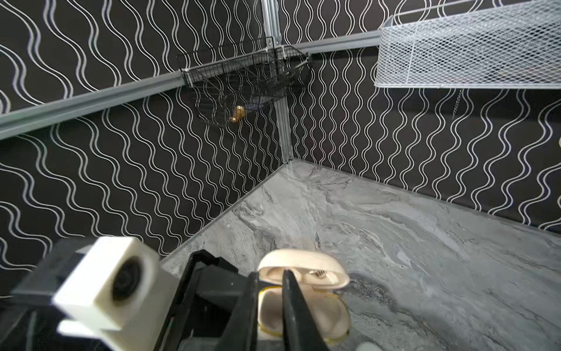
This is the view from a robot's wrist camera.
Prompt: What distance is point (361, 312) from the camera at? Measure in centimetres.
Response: 36 centimetres

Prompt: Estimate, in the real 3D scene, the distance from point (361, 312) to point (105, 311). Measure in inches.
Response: 16 inches

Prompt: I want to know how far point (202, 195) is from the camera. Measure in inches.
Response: 25 inches

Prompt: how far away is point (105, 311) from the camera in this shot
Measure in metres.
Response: 0.09 metres

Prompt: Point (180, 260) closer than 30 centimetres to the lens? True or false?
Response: false

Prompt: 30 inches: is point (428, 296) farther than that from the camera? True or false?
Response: false

